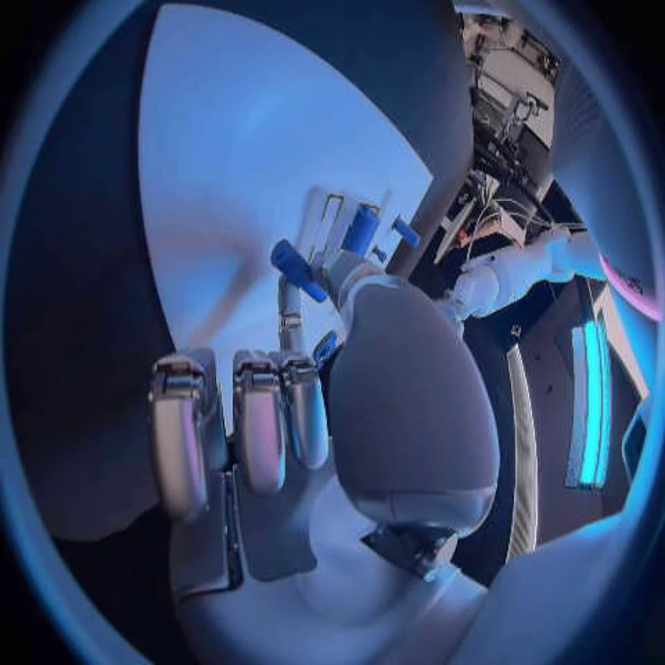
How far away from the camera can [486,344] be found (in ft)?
6.339

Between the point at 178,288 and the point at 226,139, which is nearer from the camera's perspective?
the point at 226,139

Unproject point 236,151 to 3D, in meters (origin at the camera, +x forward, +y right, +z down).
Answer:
(0.071, -0.046, -0.073)

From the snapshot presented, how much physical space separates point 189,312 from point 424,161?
0.328m

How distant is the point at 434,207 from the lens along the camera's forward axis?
398 millimetres

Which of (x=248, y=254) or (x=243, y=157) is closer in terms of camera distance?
(x=243, y=157)

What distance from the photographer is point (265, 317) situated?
7.01 inches

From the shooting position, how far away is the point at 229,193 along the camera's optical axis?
0.272 feet

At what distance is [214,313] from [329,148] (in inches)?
5.05

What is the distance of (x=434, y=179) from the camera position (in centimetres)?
28.4

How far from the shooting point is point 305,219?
0.139 metres

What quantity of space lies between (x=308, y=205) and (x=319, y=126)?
4.9 centimetres

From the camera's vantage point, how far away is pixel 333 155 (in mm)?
115

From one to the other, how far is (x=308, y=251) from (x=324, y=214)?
0.038 metres

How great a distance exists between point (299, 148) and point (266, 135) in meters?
0.025

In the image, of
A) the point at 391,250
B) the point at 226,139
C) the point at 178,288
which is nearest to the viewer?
the point at 226,139

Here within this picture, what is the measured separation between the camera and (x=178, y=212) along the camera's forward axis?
6.7cm

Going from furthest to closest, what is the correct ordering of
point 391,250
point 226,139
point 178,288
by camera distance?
point 391,250, point 178,288, point 226,139

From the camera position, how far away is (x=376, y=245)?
0.260m

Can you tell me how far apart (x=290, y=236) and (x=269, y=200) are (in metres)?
0.035

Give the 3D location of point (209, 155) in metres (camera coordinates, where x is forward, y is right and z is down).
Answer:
(0.063, -0.056, -0.067)

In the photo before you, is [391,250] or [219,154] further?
[391,250]

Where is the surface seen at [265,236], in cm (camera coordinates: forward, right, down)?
(12.1, -4.4, -5.4)
